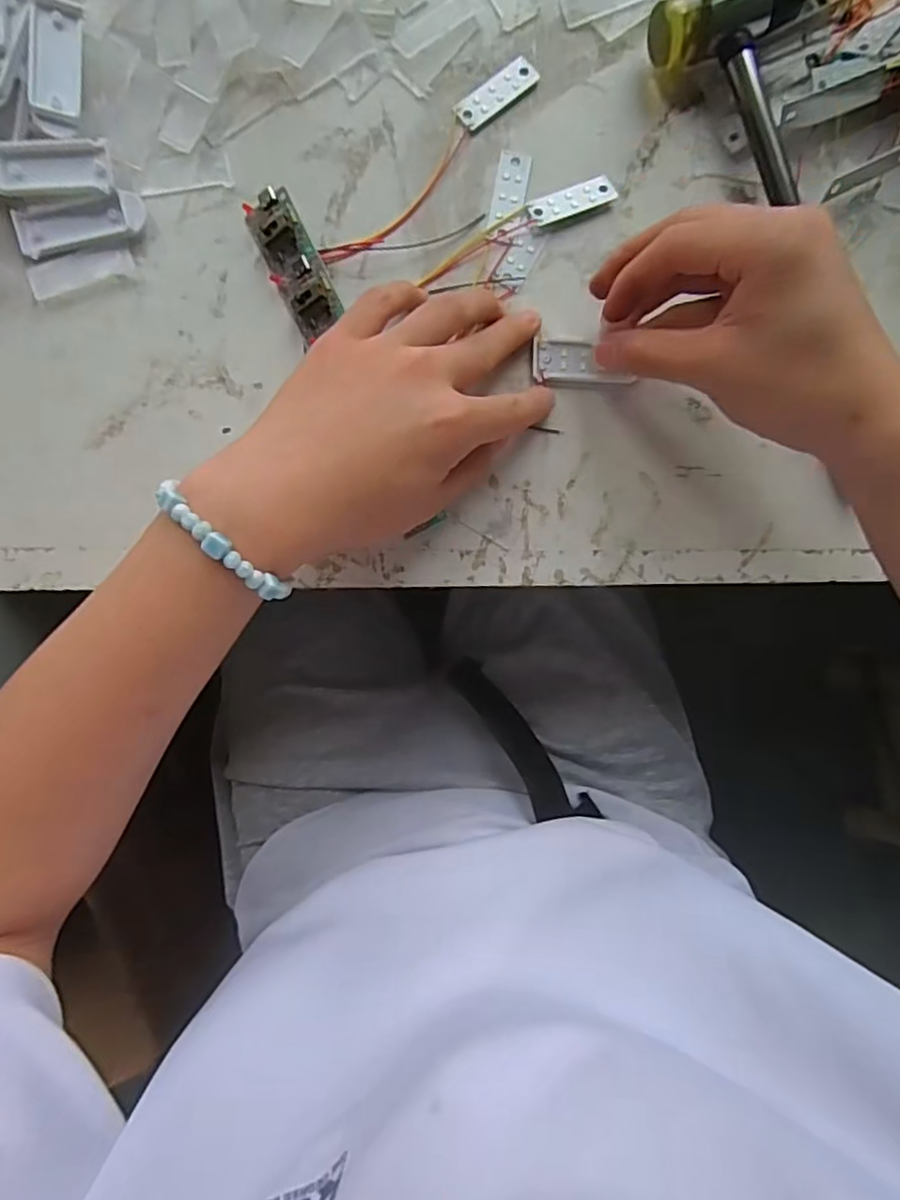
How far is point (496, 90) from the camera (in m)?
0.309
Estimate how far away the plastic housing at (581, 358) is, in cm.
31.7
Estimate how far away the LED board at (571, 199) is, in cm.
31.6
